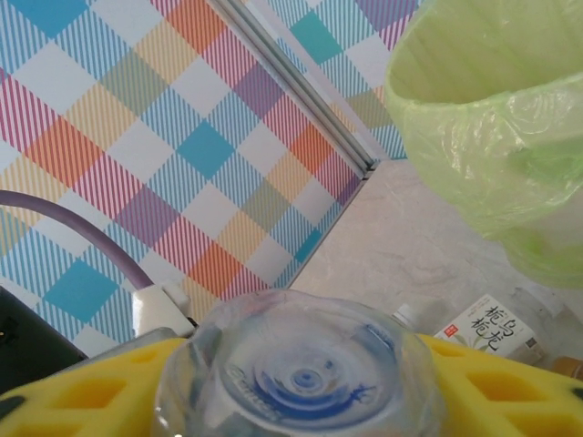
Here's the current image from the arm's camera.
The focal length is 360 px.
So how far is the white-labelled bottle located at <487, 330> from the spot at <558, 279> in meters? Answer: 0.160 metres
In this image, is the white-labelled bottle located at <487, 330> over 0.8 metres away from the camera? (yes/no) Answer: No
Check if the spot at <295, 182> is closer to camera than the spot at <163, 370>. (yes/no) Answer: No
